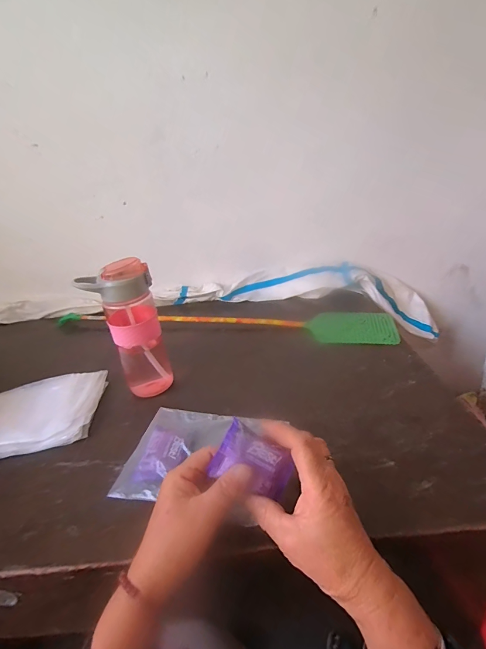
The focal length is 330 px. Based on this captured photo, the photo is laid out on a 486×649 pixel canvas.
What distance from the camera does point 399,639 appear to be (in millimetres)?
242

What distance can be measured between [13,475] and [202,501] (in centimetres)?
29.8

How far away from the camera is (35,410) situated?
1.687 ft

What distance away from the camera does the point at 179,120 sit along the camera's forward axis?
0.71 m

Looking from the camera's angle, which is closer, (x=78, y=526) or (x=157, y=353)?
(x=78, y=526)

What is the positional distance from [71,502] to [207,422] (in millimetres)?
185

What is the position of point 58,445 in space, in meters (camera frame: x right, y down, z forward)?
(-0.262, 0.171, 0.470)

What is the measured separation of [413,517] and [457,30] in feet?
2.94

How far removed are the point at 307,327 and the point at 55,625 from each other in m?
0.59

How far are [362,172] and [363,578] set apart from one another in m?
0.82

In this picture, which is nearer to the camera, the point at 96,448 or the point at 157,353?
the point at 96,448

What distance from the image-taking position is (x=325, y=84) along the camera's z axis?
70.1 centimetres

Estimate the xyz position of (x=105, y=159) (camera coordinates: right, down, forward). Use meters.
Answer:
(-0.313, -0.376, 0.750)

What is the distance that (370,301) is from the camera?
77.6 cm

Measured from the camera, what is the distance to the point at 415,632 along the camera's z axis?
243 mm

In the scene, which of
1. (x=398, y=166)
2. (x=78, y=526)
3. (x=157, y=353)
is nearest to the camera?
(x=78, y=526)

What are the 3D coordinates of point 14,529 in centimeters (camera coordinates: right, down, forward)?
(-25.3, 22.7, 36.6)

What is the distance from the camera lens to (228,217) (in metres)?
0.83

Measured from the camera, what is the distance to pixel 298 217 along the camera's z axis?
2.750 feet

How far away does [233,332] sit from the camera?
0.71 metres

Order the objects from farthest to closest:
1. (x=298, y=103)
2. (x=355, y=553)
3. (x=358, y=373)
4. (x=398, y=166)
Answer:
1. (x=398, y=166)
2. (x=298, y=103)
3. (x=358, y=373)
4. (x=355, y=553)

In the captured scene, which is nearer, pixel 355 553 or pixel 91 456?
pixel 355 553

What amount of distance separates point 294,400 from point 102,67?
0.80m
